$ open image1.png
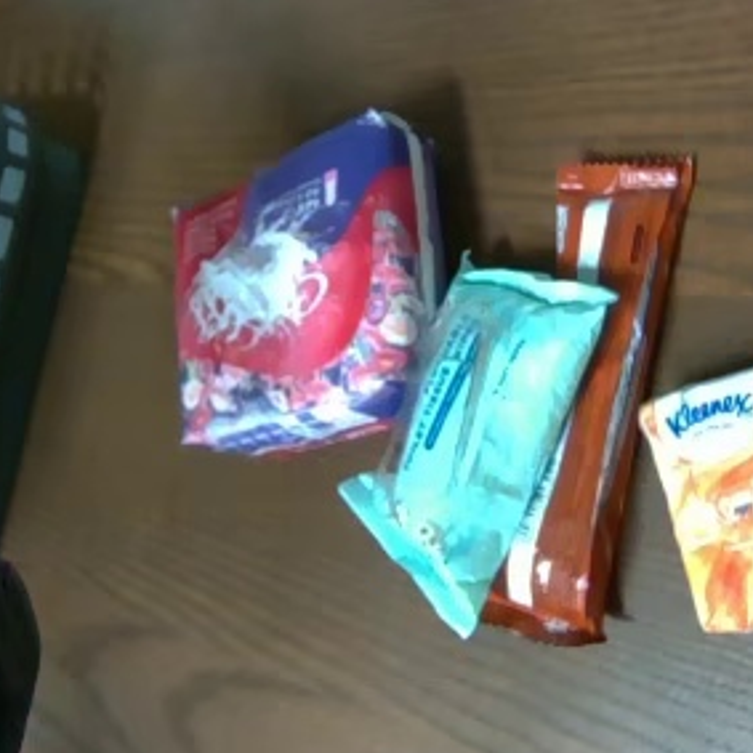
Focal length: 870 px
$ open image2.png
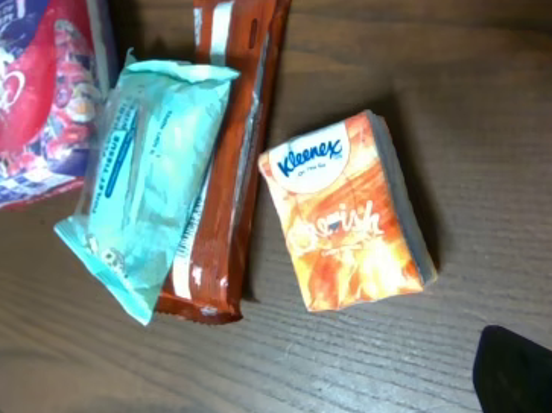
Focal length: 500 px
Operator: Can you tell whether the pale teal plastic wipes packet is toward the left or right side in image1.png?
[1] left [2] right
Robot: 2
